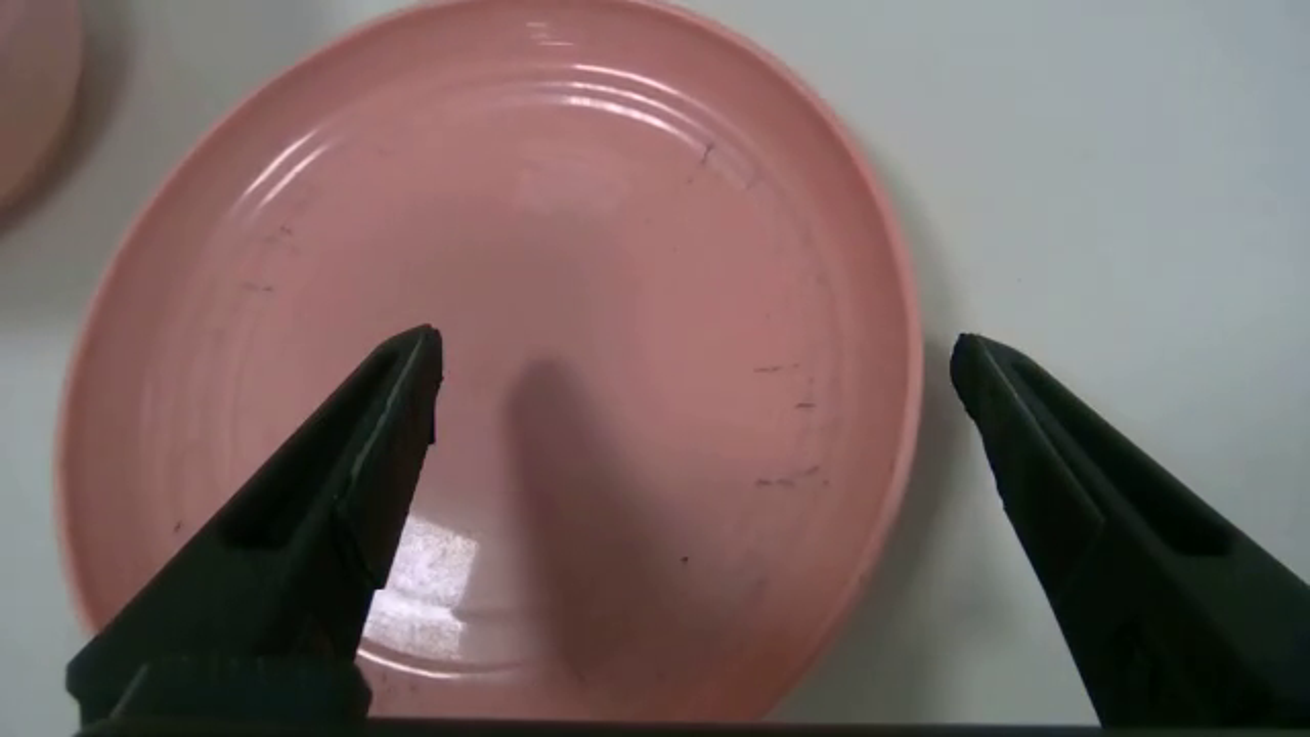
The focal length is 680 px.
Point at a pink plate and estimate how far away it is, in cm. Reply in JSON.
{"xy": [615, 205], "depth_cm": 16.7}
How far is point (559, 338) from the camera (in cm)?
15.8
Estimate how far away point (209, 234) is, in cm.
16.9
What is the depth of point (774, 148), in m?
0.156
